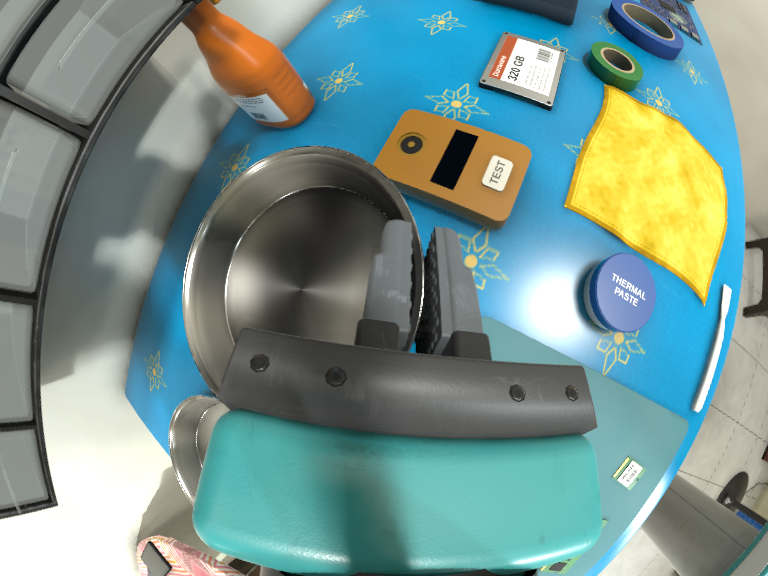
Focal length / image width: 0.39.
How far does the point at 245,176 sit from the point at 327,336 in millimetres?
107

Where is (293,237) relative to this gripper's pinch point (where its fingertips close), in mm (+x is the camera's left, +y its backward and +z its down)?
(68, -42, -17)

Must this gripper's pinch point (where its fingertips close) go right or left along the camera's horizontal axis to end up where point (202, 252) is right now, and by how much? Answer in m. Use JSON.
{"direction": "left", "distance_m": 0.130}

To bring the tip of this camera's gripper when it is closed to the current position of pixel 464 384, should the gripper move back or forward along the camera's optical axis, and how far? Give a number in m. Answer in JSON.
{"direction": "back", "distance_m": 0.066}

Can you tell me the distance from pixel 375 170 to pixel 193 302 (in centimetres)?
13.7

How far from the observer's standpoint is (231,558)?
3.357 ft

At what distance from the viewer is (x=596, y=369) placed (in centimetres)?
17.1

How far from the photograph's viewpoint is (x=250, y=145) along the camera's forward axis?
0.27 metres

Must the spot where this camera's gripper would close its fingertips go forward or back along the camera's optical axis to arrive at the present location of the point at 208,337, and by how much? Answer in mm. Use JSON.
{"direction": "forward", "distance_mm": 33}

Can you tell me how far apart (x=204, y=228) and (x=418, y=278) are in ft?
0.45

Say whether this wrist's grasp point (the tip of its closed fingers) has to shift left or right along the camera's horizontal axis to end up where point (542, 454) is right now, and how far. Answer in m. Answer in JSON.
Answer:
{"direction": "right", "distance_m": 0.022}

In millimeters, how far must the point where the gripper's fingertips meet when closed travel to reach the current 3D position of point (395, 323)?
56

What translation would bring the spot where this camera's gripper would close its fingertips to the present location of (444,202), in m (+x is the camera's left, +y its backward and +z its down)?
(-0.028, -0.067, -0.046)

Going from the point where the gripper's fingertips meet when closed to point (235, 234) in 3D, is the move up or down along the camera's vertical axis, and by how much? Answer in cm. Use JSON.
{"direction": "up", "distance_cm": 2.3}

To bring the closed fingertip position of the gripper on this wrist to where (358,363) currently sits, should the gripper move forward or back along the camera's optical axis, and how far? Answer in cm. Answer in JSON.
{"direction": "back", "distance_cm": 6.5}

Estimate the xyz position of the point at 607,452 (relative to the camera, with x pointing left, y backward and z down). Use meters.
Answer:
(-0.171, -0.156, 0.126)

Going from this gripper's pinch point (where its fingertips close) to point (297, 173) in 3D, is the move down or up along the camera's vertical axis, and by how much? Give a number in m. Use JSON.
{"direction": "up", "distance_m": 0.054}

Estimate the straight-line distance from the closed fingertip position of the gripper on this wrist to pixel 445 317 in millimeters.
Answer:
50

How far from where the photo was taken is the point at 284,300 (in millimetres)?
169

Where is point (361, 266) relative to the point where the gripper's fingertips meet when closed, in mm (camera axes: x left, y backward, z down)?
(25, -27, 2)
